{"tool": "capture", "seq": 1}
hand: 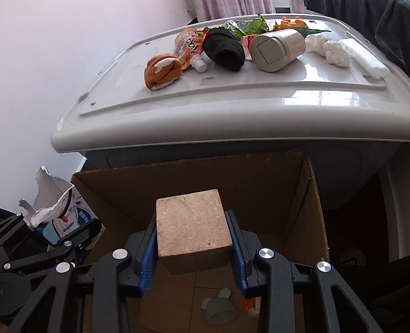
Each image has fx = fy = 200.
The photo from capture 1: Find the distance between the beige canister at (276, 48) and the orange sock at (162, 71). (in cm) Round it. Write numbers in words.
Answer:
fifteen centimetres
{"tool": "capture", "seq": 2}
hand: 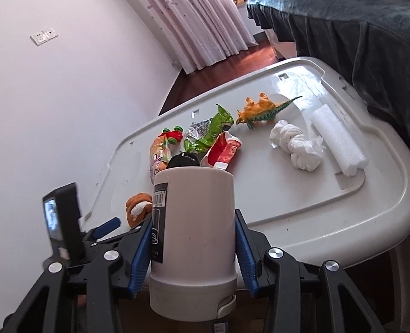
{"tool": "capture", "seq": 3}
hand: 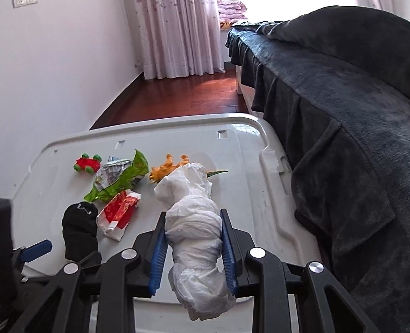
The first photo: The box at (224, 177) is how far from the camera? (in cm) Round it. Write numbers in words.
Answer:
twenty-five centimetres
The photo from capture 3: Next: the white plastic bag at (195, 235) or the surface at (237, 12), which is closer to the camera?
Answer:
the white plastic bag at (195, 235)
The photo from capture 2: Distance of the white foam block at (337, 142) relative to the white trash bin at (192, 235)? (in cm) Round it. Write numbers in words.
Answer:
twenty centimetres
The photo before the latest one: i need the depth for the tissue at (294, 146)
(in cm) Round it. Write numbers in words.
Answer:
twenty-two centimetres
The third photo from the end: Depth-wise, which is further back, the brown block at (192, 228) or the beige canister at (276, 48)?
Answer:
the beige canister
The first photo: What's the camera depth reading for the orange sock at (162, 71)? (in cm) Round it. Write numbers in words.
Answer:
twenty-four centimetres
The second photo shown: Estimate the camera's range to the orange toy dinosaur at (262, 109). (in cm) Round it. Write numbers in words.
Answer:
thirty centimetres
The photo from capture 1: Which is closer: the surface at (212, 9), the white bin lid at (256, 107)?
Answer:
the white bin lid at (256, 107)
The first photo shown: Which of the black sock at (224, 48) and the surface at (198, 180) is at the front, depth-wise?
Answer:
the black sock at (224, 48)
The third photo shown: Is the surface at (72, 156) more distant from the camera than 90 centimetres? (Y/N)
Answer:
N
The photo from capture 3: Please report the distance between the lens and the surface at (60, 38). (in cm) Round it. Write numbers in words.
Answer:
sixty-eight centimetres
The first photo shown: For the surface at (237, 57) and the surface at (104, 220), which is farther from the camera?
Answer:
the surface at (104, 220)
